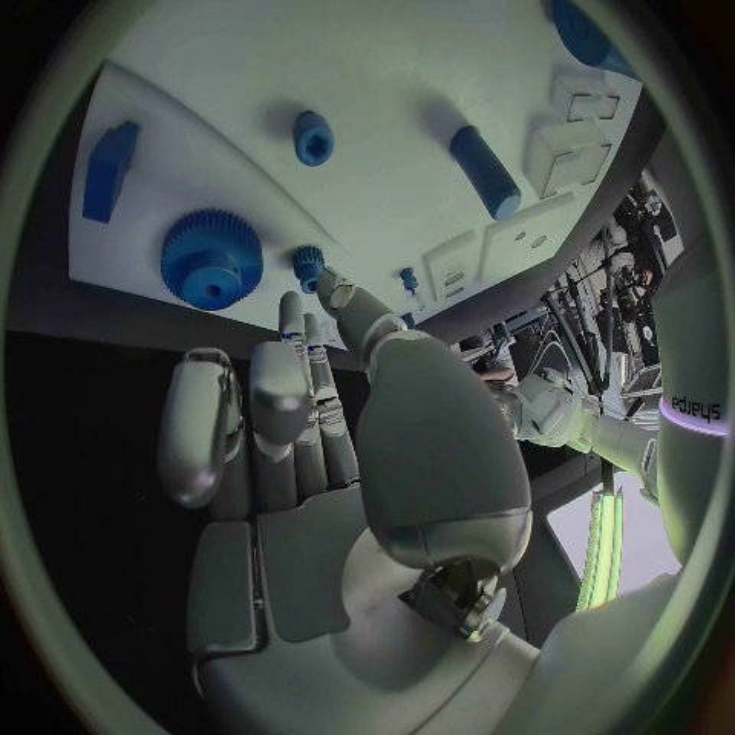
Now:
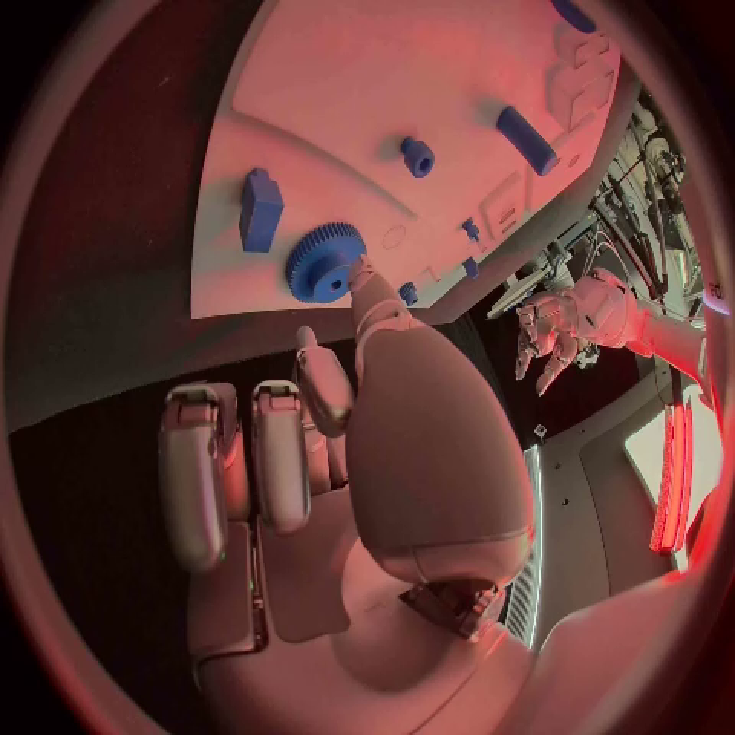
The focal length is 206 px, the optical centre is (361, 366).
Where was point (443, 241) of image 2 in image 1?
[372, 283]
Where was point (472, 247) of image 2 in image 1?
[411, 302]
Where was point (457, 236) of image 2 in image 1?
[391, 283]
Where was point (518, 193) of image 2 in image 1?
[469, 257]
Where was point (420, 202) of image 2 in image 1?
[333, 218]
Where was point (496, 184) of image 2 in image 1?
[446, 237]
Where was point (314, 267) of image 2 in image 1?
[190, 259]
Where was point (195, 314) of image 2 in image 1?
[72, 274]
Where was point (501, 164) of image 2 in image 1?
[455, 214]
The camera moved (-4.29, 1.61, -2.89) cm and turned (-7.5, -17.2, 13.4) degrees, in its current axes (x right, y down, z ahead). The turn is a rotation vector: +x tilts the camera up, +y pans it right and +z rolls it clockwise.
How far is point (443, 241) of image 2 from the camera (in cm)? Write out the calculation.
Match in image 1: (372, 283)
Lens distortion: too large to triangulate
Estimated depth ≈ 20.3 cm
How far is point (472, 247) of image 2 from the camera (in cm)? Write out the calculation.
Match in image 1: (411, 302)
Lens distortion: too large to triangulate
Estimated depth ≈ 25.0 cm
